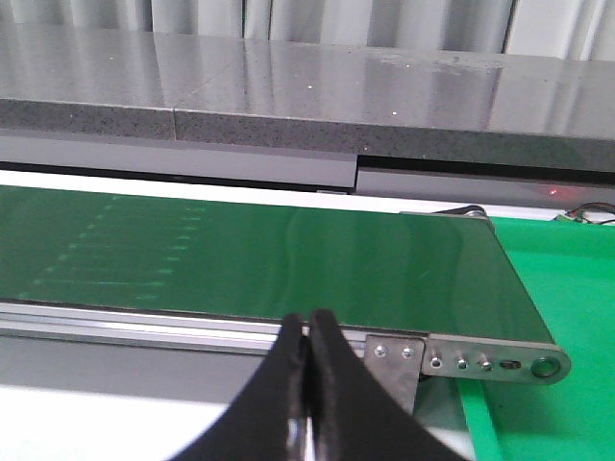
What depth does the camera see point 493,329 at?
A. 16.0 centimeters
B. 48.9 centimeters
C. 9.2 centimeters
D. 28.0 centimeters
D
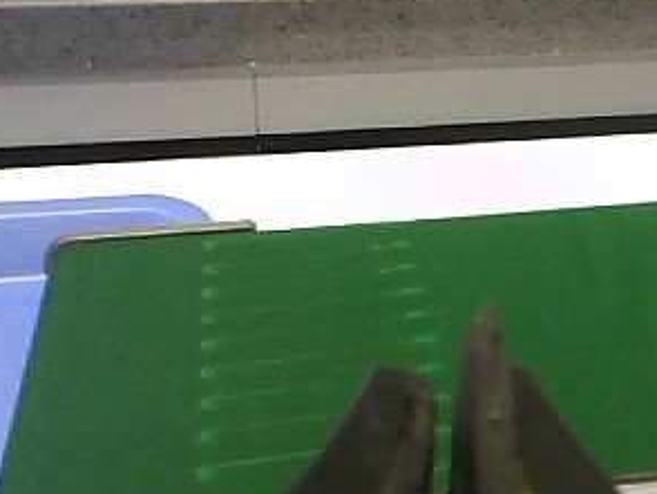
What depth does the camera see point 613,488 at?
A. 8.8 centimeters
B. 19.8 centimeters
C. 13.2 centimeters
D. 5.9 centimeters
A
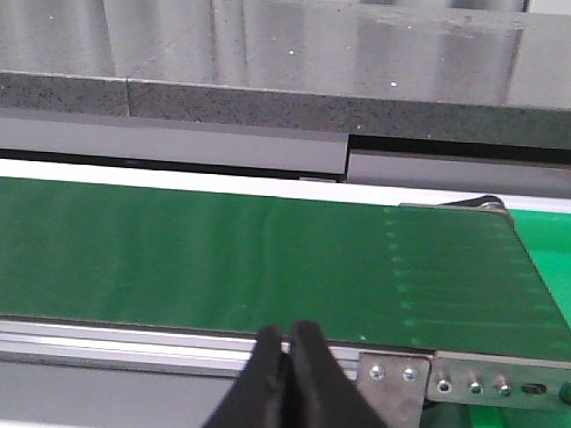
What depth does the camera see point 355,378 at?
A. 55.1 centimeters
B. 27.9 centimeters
B
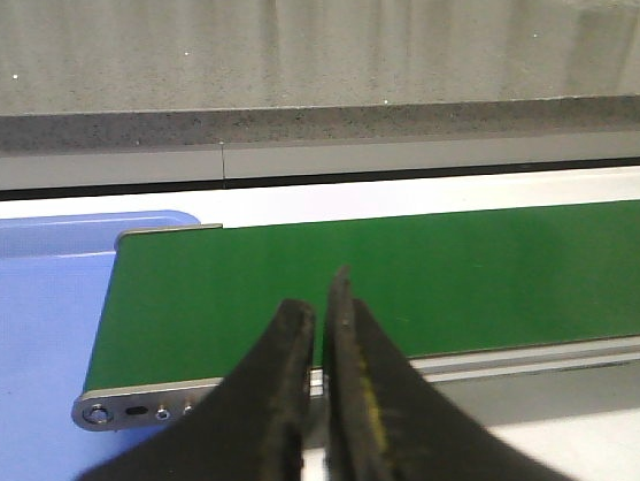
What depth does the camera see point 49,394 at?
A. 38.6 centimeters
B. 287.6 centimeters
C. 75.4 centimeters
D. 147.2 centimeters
A
